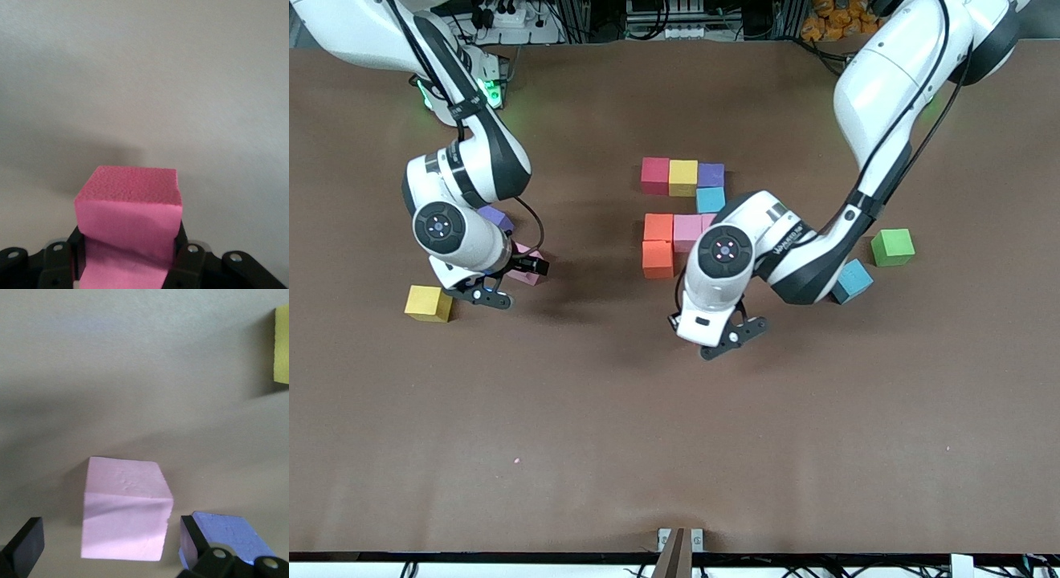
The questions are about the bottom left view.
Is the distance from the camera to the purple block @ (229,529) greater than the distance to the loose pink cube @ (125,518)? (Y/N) Y
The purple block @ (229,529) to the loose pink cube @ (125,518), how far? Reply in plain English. I'd say 12.3 cm.
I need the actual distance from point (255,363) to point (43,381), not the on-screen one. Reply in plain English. roughly 17.6 cm
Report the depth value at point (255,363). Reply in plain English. Depth: 20.2 cm.
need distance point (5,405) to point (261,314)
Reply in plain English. Best guess: 21.8 cm.
